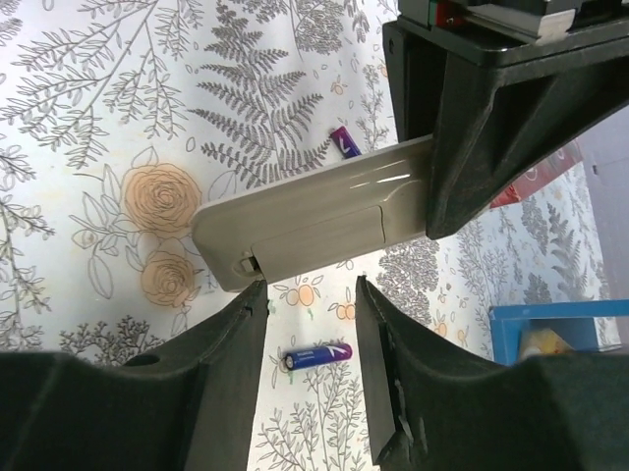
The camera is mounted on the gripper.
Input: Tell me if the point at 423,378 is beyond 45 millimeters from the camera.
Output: Yep
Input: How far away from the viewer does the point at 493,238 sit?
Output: 37.5 centimeters
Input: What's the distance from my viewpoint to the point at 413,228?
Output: 17.0 centimeters
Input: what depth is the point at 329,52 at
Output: 28.9 centimeters
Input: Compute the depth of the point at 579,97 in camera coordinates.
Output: 12.9 centimeters
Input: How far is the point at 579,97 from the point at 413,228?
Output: 7.5 centimeters
